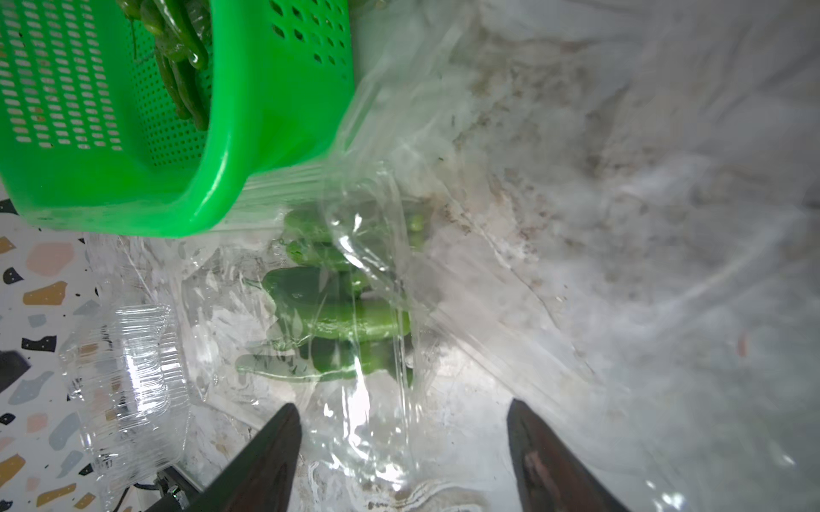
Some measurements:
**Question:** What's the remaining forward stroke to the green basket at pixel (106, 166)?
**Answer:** 23.8 centimeters

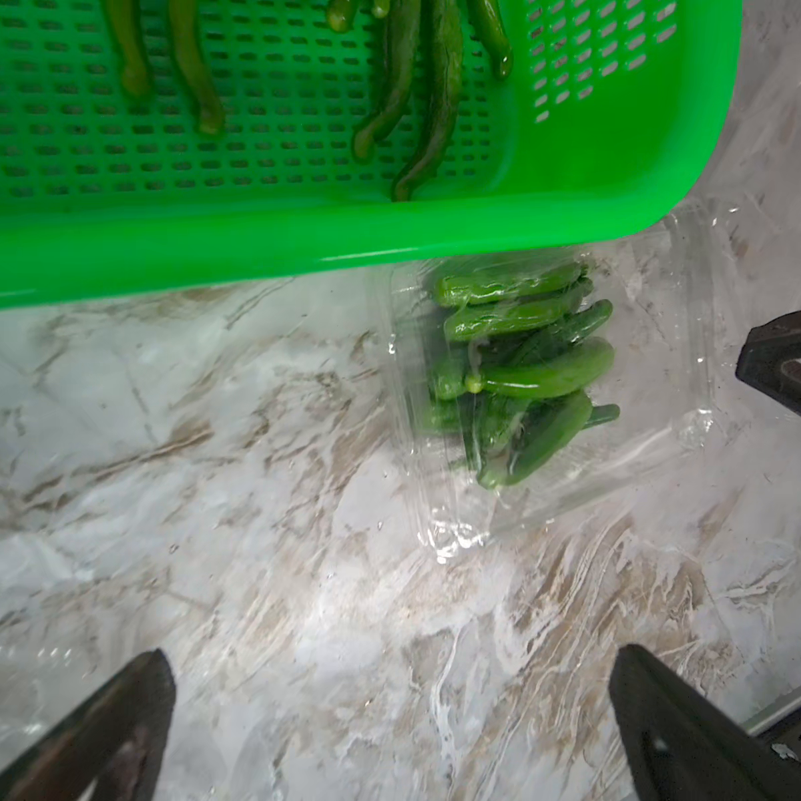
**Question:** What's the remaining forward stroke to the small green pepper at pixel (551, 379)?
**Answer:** 14.8 centimeters

